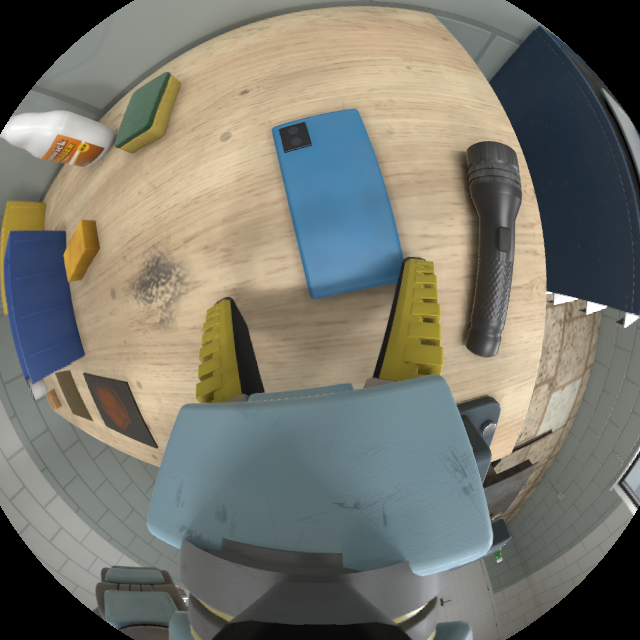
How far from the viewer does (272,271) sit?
167 millimetres

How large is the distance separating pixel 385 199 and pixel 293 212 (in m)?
0.07

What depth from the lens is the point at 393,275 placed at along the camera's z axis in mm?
149

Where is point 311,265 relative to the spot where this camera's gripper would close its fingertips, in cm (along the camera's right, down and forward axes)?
(-0.5, -2.3, 1.4)

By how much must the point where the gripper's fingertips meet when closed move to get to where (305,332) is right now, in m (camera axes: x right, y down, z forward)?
(-0.010, 0.026, 0.036)

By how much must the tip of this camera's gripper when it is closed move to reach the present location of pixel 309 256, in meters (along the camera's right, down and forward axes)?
(-0.006, -0.029, 0.013)

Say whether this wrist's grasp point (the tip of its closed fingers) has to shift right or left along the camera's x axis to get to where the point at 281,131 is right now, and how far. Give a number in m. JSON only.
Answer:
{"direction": "left", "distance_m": 0.029}

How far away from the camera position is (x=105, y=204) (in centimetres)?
16.5

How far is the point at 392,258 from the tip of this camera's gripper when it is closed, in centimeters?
5.9

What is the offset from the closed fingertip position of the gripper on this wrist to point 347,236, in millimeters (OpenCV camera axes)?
(21, -42, 7)

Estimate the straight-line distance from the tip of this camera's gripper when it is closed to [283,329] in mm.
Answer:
52

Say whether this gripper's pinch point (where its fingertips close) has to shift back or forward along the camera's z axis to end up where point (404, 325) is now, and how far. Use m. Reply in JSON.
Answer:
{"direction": "back", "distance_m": 0.061}

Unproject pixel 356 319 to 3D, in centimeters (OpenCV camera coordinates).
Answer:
(2.8, 0.0, 16.9)

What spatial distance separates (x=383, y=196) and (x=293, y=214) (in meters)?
0.07

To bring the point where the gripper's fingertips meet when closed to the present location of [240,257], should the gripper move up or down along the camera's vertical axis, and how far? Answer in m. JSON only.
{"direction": "up", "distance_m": 0.034}

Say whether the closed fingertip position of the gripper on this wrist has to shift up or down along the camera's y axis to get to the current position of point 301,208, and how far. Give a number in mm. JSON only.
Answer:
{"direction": "up", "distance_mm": 63}

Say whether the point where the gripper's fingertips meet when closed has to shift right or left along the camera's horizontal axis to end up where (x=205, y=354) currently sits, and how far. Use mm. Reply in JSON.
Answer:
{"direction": "left", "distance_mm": 52}

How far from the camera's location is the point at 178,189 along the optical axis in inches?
6.14

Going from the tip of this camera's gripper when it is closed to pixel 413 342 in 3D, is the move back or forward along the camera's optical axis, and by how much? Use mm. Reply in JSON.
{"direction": "back", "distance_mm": 68}

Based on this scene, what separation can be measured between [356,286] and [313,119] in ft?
0.46
